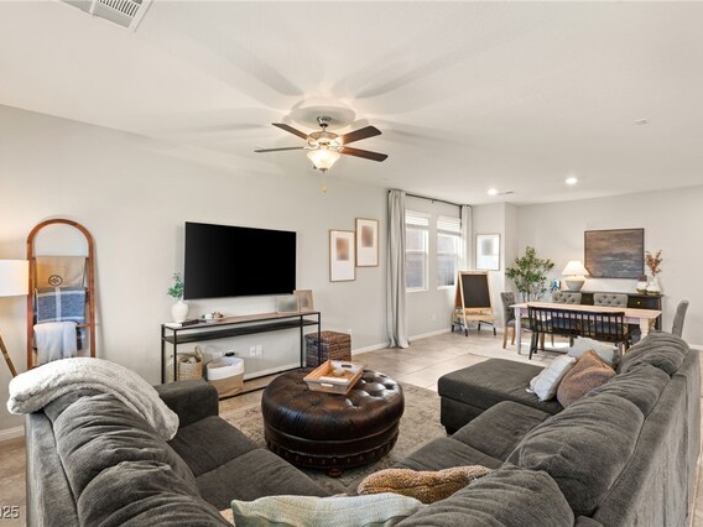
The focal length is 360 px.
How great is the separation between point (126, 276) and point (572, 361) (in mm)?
3833

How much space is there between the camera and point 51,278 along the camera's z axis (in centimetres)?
302

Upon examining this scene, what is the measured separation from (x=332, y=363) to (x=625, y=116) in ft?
10.5

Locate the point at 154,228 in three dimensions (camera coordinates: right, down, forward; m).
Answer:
(-1.99, -0.36, 3.63)

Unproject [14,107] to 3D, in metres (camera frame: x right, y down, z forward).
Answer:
(-2.70, -1.25, 2.86)

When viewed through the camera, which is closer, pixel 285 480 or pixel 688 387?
pixel 285 480

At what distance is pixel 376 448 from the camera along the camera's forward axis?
2376 mm

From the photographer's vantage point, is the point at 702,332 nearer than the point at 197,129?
No

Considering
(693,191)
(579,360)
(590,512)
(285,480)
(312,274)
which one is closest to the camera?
(590,512)

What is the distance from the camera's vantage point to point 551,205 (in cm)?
745

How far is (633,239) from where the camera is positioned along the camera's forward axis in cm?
644

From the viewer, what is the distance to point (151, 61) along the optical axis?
7.27 ft

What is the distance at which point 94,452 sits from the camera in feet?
3.23

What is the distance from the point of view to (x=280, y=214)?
15.4ft

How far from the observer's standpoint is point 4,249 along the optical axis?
112 inches

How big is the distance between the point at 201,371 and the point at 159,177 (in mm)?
2021

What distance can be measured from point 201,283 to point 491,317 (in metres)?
5.42

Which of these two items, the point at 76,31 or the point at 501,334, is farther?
the point at 501,334

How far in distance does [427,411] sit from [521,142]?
2.83m

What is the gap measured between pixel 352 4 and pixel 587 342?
2809 millimetres

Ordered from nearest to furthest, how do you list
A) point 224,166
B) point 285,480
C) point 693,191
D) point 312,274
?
point 285,480
point 224,166
point 312,274
point 693,191

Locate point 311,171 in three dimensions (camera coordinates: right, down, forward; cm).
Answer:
(-53, -121, 478)

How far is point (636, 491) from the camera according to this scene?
1075 mm
